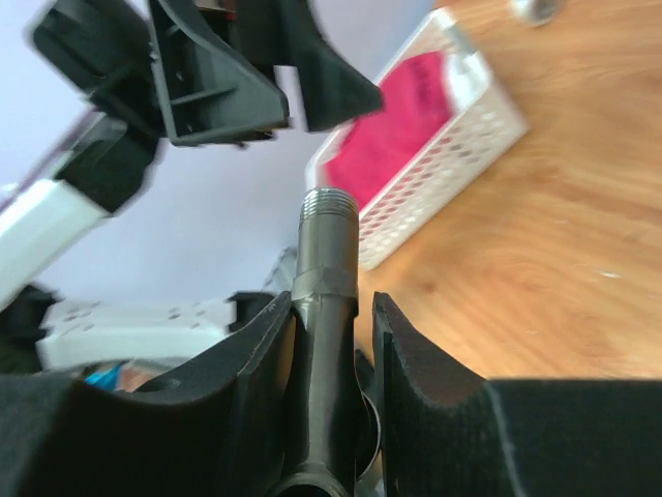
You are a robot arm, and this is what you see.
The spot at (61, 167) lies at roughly 13.9 inches from the camera.
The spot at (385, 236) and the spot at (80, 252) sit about 20.5 inches from each other.
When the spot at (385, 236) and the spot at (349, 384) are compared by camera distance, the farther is the spot at (385, 236).
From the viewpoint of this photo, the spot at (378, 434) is 4.2 inches away.
